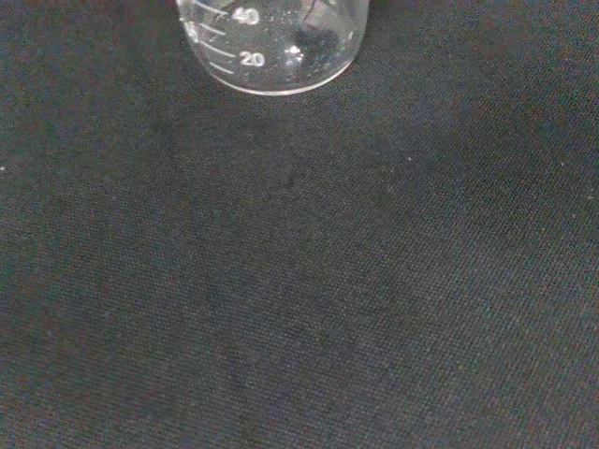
distance camera the surface at x=509, y=78
Measure in cm. Just the number. -> 15.9
is the surface at x=367, y=333 closer than 9cm to the camera
(yes/no) -> no
Depth to the surface at x=502, y=388, please. Measure in cm. Just the number. -> 11.3
Depth of the surface at x=65, y=244 from the viewer (cm)? Just the number. -> 13.3
Checking: how far is the surface at x=429, y=185 from my camera right now (cm)? Just the number. -> 13.9
I want to know how far the surface at x=463, y=177 is from the camera. Measure in cm. Just the number. -> 14.1
